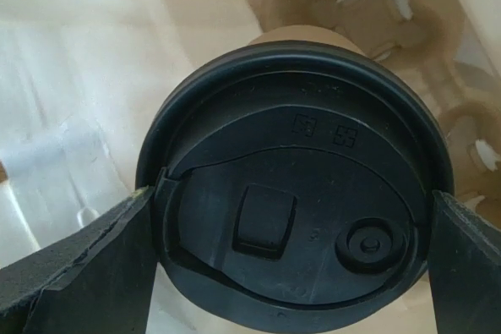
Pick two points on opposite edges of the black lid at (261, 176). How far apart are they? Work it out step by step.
Physical size: about 7.6 cm
Edges: (146, 137), (428, 233)
Apparent size = sqrt((428 - 146)^2 + (233 - 137)^2) = 298 px
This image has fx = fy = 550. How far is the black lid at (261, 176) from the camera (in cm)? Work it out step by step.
Depth = focal length * physical size / apparent size = 550 * 7.6 / 298 = 14.0 cm
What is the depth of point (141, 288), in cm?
12.7
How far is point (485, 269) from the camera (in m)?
0.102
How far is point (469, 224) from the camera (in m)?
0.119
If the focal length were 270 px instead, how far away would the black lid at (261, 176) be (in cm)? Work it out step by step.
Depth = focal length * physical size / apparent size = 270 * 7.6 / 298 = 6.9 cm
